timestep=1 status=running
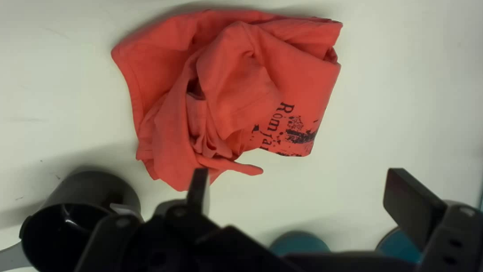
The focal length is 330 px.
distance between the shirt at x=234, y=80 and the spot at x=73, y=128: 8 inches
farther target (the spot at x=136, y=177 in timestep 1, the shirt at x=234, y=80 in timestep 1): the spot at x=136, y=177 in timestep 1
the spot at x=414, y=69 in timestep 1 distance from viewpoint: 17 inches
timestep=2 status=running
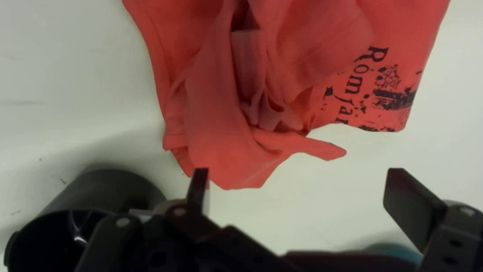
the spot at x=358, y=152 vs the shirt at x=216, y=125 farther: the spot at x=358, y=152
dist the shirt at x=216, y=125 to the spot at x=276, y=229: 6 inches
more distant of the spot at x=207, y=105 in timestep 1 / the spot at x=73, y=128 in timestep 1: the spot at x=73, y=128 in timestep 1
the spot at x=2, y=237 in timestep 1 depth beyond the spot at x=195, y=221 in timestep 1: 12 inches
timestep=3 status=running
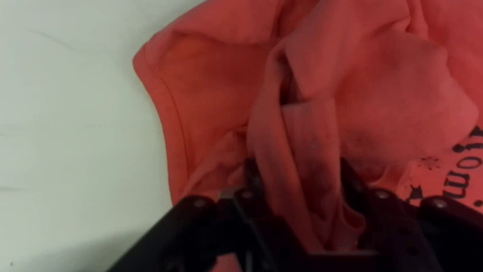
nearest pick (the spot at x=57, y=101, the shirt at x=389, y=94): the shirt at x=389, y=94
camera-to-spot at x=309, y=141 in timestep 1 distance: 15 inches
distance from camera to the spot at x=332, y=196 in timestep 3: 6 inches
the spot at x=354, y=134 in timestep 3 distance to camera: 6 inches
